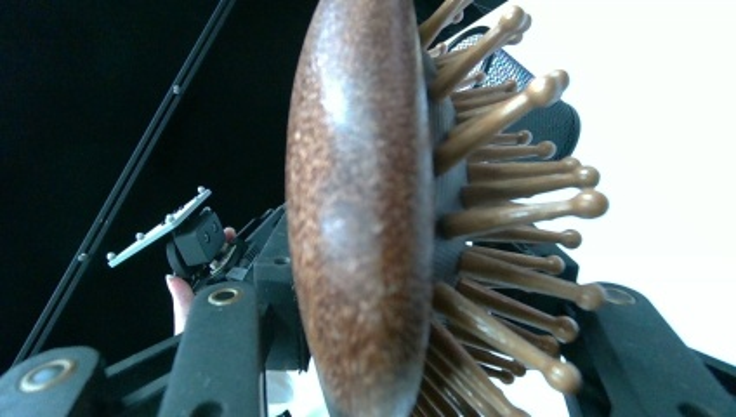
Measured from the camera, the closer of the hairbrush at pixel (x=363, y=216) and the spot at (x=611, y=30) is the hairbrush at pixel (x=363, y=216).
From the lens, the spot at (x=252, y=344) is about 6.0 cm away.
The spot at (x=473, y=113) lies at roughly 7.8 cm from the camera.
Between the spot at (x=136, y=341) and the hairbrush at pixel (x=363, y=216), the distance is 140.2 cm.
The distance between the lens and the spot at (x=141, y=275) is 116.3 cm.
The real-world distance between the spot at (x=290, y=65) and the spot at (x=473, y=113) is approximately 141.5 cm.
Between the spot at (x=714, y=110) and the spot at (x=290, y=65), the one that comes first in depth is the spot at (x=714, y=110).
From where the picture was taken, the spot at (x=136, y=341) is about 117.6 cm away.
